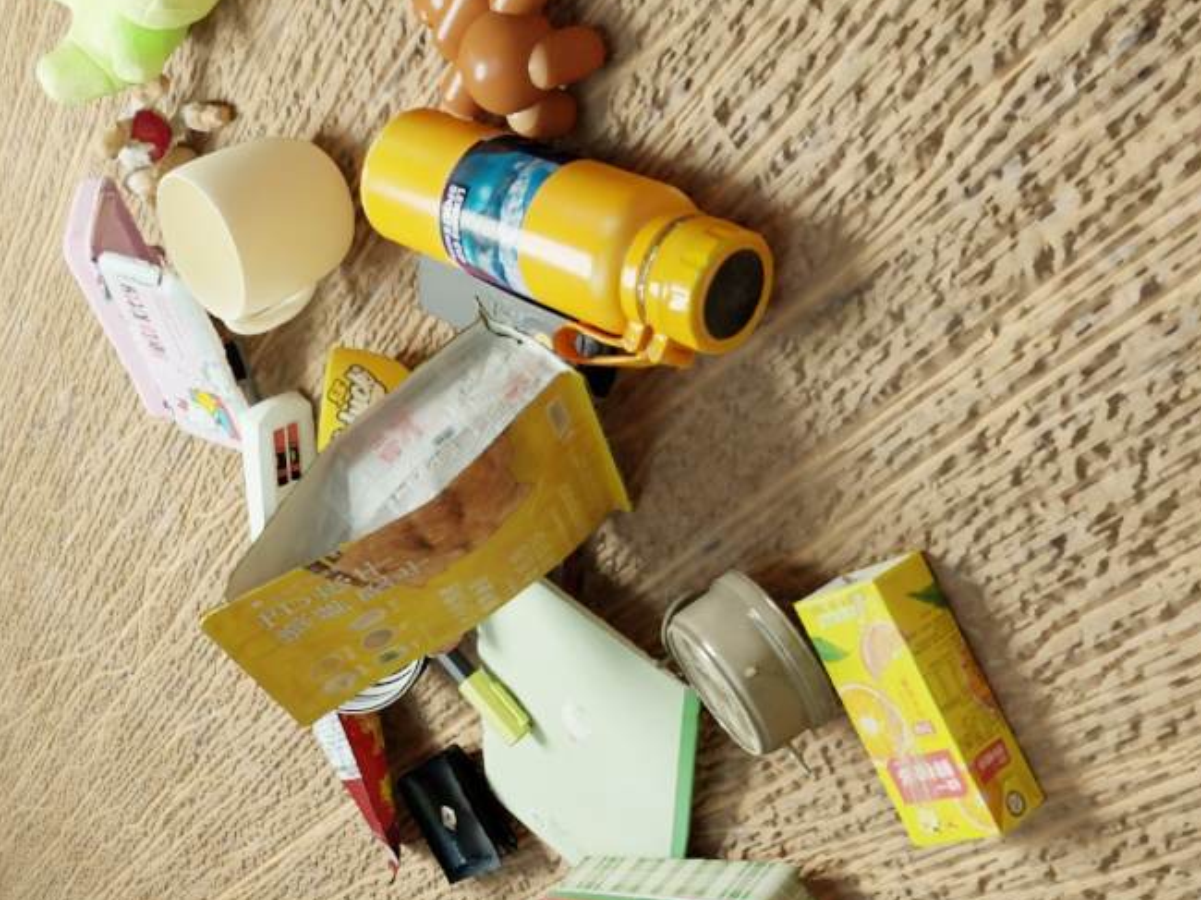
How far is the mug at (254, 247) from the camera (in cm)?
104.8
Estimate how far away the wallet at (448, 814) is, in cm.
121.1
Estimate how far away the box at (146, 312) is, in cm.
117.2
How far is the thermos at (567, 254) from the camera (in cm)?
86.1
